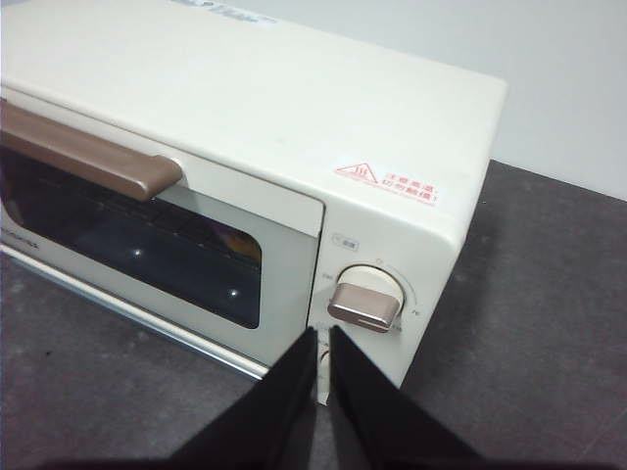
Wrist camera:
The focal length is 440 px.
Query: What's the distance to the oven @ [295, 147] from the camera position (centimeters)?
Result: 22.8 centimeters or so.
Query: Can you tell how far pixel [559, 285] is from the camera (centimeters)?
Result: Depth: 47.3 centimeters.
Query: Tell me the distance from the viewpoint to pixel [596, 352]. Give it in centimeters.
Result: 41.0 centimeters, roughly.
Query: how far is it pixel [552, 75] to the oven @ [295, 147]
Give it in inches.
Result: Looks like 18.9 inches.
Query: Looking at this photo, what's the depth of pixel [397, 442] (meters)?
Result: Maybe 0.069 meters.
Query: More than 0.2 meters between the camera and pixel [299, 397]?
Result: No
